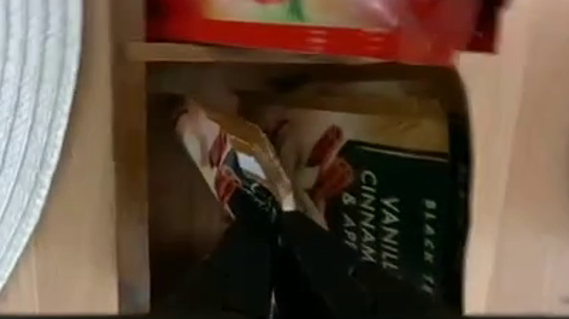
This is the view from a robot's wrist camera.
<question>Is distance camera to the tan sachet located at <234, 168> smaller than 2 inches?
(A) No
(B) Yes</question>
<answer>(A)</answer>
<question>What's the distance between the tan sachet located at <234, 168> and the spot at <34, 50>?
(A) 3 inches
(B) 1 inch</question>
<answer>(A)</answer>
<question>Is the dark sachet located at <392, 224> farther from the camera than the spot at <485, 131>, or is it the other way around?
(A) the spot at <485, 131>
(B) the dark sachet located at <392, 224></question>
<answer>(A)</answer>
